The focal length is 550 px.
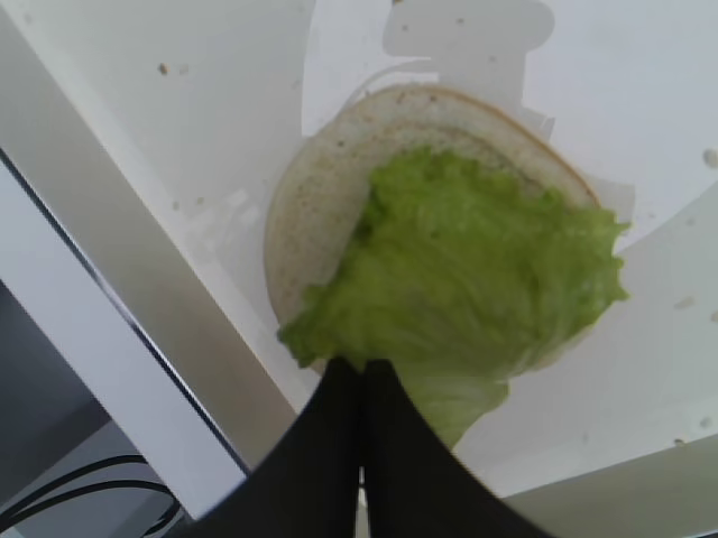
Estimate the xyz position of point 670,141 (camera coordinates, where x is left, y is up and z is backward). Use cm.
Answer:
(-7.5, 2.7, -13.5)

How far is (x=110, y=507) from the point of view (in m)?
0.360

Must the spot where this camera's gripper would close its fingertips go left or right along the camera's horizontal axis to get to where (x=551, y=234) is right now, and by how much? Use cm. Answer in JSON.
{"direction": "right", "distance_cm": 4.5}

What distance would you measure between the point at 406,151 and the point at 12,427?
1.047 ft

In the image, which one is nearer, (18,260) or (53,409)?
(18,260)

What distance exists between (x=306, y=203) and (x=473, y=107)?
4.8 centimetres

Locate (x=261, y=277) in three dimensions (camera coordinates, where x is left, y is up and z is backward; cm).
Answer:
(3.1, -0.8, -17.0)

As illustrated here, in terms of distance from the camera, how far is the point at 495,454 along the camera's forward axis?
0.584 feet

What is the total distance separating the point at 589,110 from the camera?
135 millimetres

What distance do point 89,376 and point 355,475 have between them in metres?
0.143

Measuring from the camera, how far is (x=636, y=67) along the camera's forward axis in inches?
5.13

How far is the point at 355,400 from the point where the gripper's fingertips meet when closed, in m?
0.024

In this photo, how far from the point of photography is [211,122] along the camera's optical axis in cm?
15.4

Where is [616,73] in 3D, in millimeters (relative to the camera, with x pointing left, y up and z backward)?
(-61, 43, -131)

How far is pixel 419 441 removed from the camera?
8.4 cm

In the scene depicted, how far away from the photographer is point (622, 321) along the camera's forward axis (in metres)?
0.154

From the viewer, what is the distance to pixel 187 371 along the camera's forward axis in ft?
0.535

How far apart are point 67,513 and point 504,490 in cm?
28.0

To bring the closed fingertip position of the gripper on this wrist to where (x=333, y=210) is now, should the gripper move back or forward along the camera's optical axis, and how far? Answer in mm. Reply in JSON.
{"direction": "forward", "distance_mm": 20}

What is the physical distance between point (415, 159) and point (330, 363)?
54mm

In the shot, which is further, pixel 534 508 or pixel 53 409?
pixel 53 409

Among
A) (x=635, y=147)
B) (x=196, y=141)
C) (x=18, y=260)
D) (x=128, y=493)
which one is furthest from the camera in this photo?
(x=128, y=493)

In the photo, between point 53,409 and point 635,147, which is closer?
point 635,147

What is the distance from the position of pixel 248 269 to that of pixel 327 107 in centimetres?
5.6

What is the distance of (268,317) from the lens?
0.176 meters

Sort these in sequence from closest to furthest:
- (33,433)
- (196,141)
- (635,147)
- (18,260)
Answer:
(635,147)
(196,141)
(18,260)
(33,433)

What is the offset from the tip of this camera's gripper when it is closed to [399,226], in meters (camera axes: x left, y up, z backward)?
(-0.009, 0.031, -0.005)
